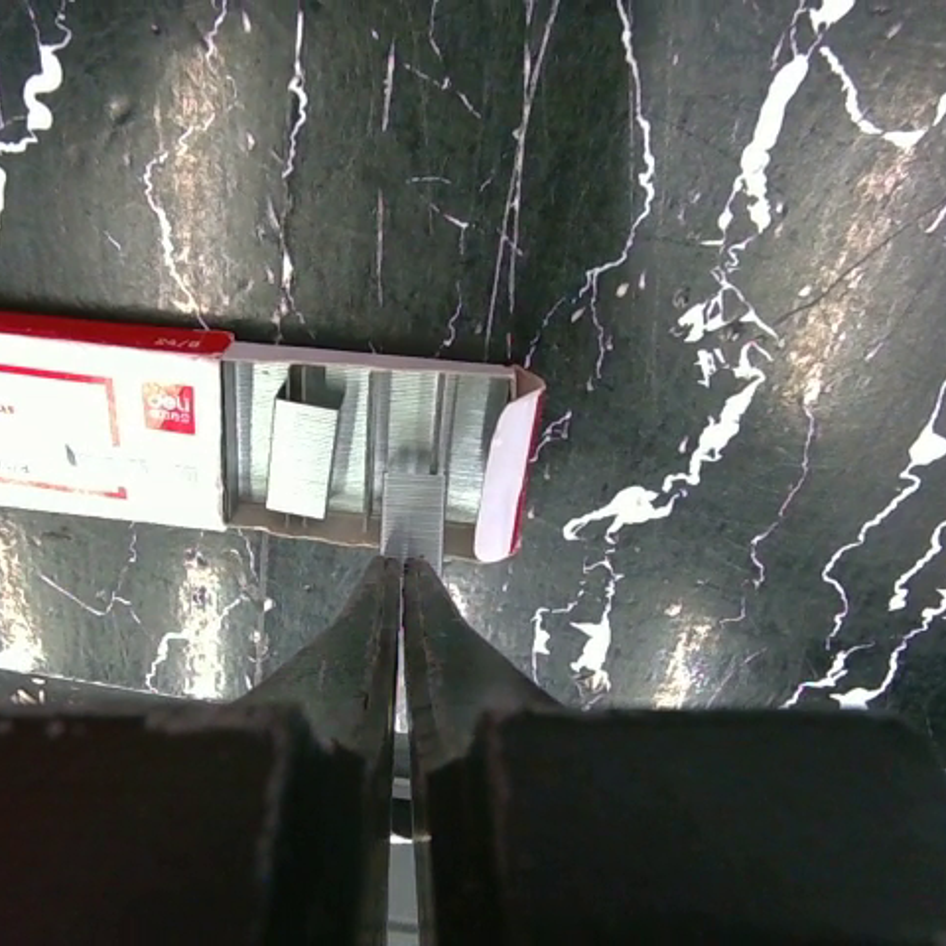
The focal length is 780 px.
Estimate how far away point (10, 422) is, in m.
0.15
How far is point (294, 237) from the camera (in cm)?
13.7
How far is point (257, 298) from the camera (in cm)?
14.4
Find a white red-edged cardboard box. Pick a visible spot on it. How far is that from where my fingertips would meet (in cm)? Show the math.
Where the fingertips would meet: at (402, 582), depth ≈ 14.9 cm
White red-edged cardboard box: at (24, 412), depth ≈ 14.8 cm
Forward = object depth - fingertip depth = 14.8 - 14.9 = -0.1 cm
Right of the fingertips ≈ -7.3 cm
Down from the fingertips ≈ -3.3 cm
Distance = √(forward² + right² + down²) = √((-0.1)² + (-7.3)² + (-3.3)²) = 8.0 cm
